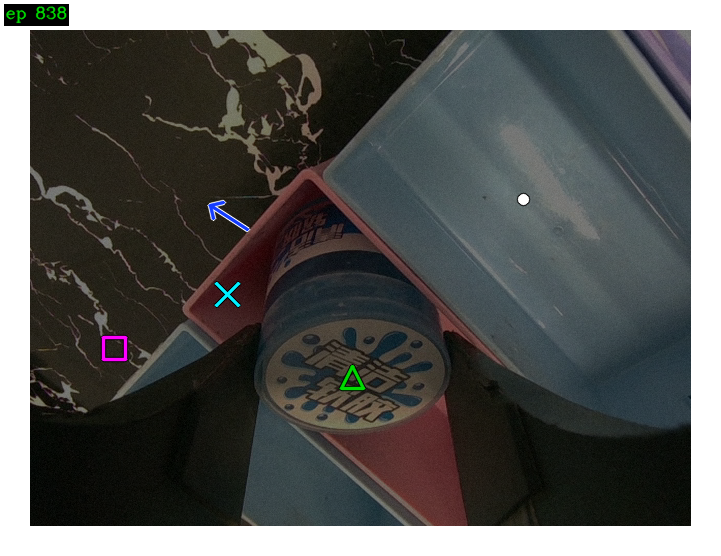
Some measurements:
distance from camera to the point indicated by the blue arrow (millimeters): 205
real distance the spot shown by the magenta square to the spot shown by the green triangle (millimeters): 214
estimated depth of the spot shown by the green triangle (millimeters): 122
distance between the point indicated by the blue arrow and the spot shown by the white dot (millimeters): 150
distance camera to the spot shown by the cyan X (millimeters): 160
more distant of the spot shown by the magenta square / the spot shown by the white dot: spot shown by the magenta square
